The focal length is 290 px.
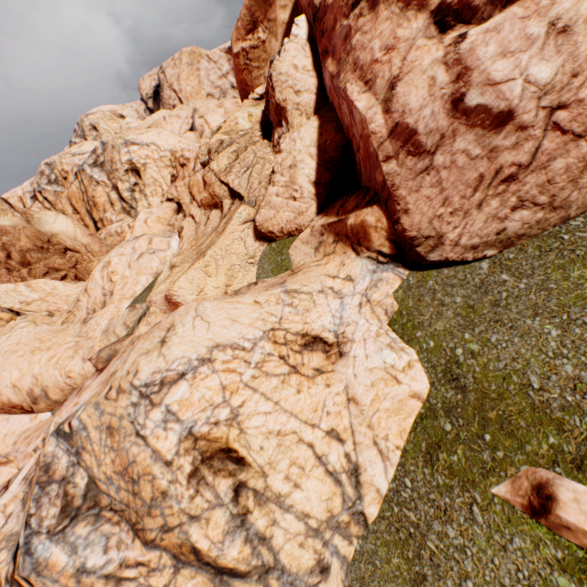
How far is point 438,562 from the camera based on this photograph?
2982mm

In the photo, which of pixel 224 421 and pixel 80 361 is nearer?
pixel 224 421

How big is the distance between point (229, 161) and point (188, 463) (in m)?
7.19

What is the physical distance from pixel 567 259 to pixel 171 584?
5455 millimetres

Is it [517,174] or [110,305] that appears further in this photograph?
[110,305]

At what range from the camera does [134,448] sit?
3.22 m

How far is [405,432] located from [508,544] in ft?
4.13

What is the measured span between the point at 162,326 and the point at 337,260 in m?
3.00

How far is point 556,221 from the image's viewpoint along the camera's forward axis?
11.2 ft

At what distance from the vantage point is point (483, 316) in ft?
11.8

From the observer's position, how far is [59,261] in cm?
2119

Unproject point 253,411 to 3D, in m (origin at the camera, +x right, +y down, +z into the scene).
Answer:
(-0.47, 1.40, 3.48)

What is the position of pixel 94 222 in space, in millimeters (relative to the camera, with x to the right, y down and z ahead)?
(-28993, -10331, 42656)

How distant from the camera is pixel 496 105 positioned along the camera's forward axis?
3359 mm

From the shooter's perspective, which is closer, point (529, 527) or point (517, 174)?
point (529, 527)

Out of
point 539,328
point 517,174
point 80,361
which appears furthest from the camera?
point 80,361

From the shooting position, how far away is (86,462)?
3.56 metres

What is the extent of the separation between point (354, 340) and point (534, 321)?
2.05 m

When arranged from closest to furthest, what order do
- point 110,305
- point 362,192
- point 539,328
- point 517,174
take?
point 539,328 → point 517,174 → point 362,192 → point 110,305

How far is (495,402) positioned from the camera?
3.16m

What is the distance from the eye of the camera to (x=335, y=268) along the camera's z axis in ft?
16.3

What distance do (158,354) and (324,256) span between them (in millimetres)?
3206

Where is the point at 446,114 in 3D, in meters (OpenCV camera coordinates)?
(1.89, -2.22, 3.63)
